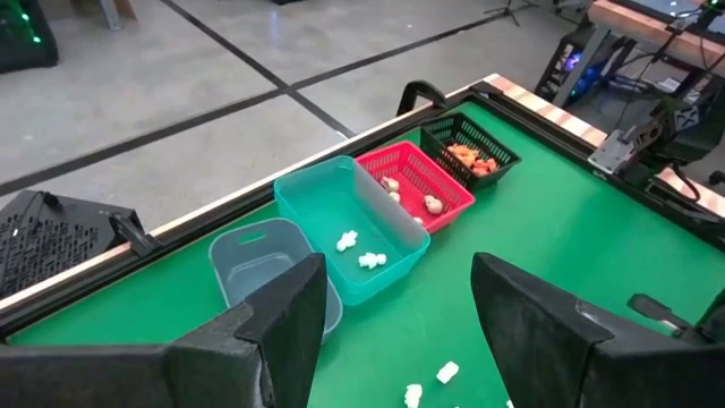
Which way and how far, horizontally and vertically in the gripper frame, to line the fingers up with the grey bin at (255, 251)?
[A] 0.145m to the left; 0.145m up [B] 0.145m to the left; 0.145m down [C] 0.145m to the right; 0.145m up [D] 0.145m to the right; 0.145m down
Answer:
[B]
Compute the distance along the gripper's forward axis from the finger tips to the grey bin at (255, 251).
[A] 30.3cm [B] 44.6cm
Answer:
[A]
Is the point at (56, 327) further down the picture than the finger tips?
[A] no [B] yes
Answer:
[B]
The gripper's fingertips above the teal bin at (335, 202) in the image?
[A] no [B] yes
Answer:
[A]
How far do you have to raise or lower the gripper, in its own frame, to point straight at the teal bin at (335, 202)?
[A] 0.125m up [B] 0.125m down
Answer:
[B]
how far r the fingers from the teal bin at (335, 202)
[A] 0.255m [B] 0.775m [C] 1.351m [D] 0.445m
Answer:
[D]
